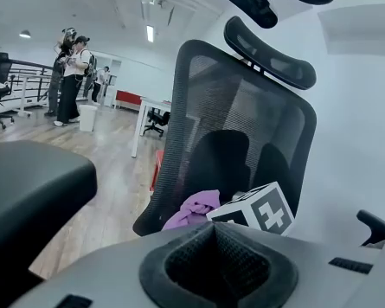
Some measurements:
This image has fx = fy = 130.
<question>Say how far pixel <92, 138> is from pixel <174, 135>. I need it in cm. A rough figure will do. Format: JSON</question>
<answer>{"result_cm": 211}</answer>
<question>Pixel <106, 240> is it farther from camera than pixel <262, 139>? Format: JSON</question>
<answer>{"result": true}</answer>
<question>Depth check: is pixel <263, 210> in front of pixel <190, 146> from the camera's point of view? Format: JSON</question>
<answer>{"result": true}</answer>
